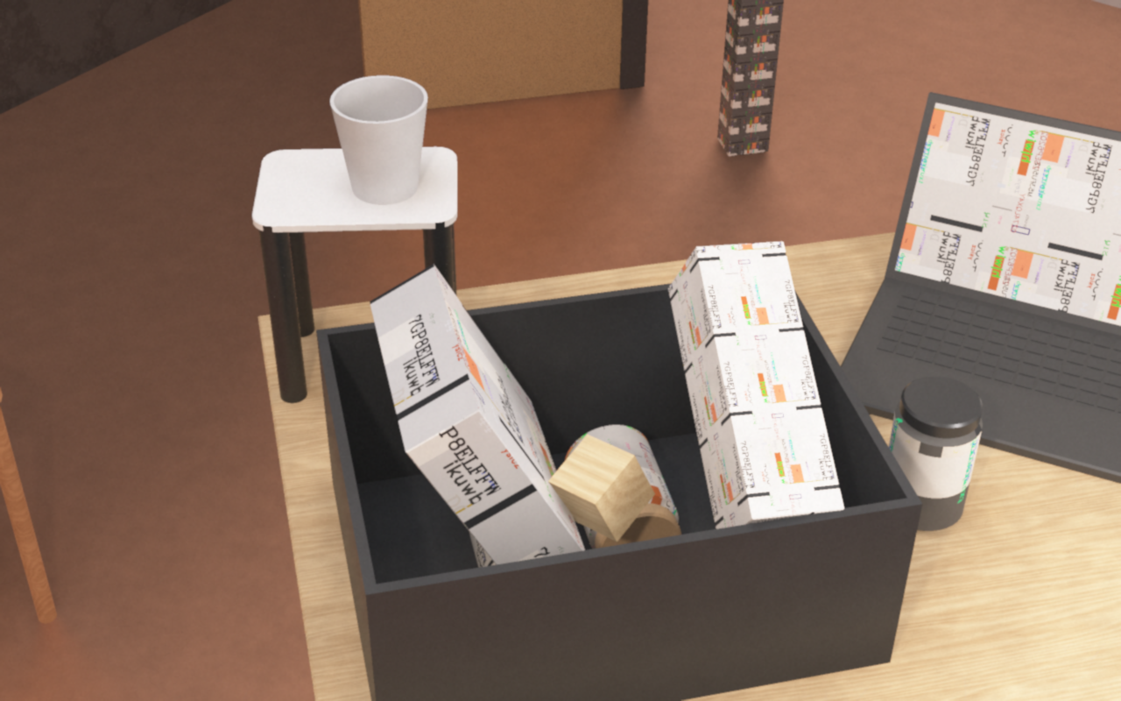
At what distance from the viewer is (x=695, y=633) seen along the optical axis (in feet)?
3.827

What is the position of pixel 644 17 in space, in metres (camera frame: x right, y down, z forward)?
(0.197, -0.781, 3.738)

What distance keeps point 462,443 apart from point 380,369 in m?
0.248

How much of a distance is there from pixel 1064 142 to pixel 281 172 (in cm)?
75.1

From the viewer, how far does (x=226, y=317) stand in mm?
3109

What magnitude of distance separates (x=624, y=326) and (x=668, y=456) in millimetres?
142

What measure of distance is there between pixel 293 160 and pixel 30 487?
4.906ft

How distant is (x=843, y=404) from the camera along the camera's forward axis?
4.078 ft

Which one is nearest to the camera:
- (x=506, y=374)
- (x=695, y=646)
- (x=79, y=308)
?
(x=695, y=646)

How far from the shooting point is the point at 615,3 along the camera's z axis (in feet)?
12.149

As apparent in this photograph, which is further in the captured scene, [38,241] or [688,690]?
[38,241]

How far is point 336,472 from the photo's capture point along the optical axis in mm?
1273

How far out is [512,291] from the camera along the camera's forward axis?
64.10 inches

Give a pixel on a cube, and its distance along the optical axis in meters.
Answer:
[602,487], 1.168 meters

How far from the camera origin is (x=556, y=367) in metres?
1.366

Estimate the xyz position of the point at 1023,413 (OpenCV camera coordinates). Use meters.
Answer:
(0.426, 0.058, 1.464)

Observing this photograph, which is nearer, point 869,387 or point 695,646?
point 695,646

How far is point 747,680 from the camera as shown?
1214 millimetres
